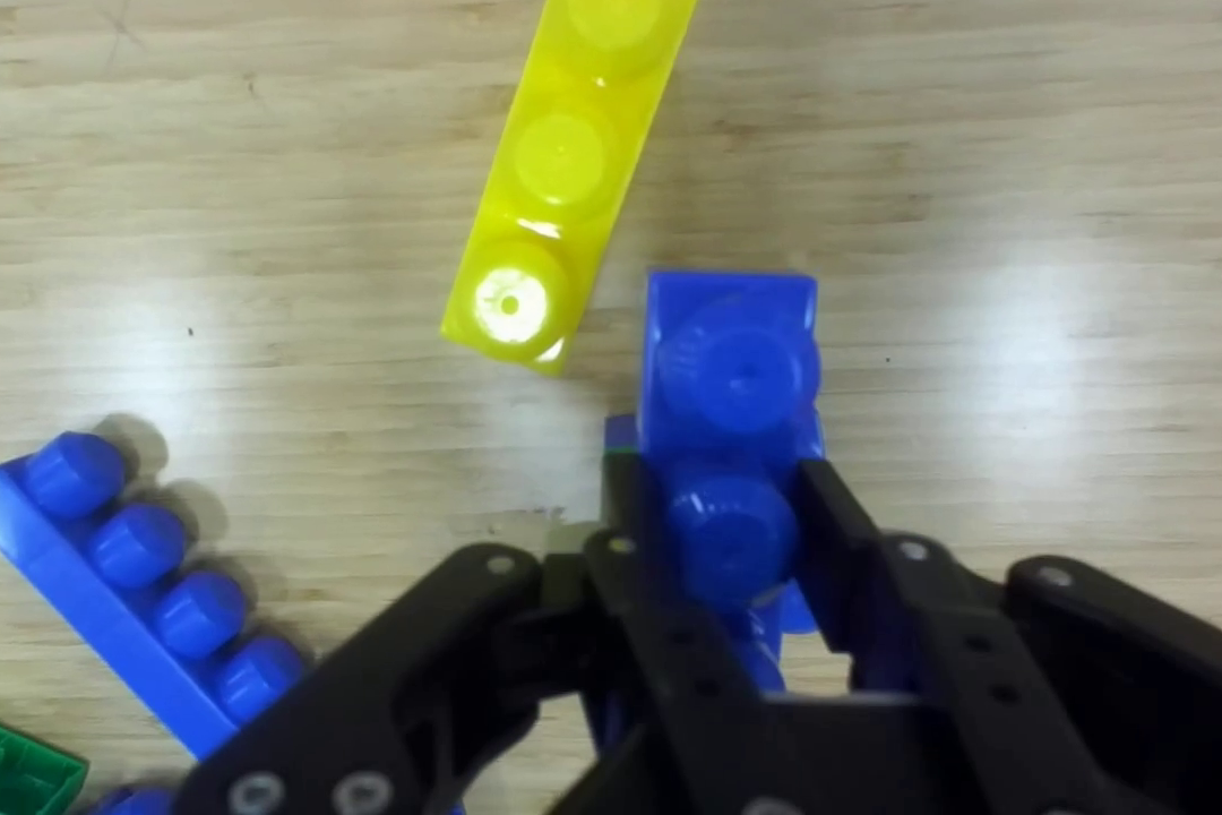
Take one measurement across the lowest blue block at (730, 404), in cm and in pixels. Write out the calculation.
True span ≈ 6.3 cm
Opposite edges: (730, 274), (730, 612)
Apparent span = 612 - 274 = 338 px
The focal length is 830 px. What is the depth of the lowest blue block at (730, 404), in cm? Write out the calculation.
Depth = focal length * true span / apparent span = 830 * 6.3 / 338 = 15.5 cm
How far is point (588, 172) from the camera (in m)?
0.17
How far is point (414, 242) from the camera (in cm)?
27.4
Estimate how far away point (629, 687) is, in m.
0.10
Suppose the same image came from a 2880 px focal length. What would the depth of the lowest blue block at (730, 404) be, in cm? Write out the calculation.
Depth = focal length * true span / apparent span = 2880 * 6.3 / 338 = 53.7 cm
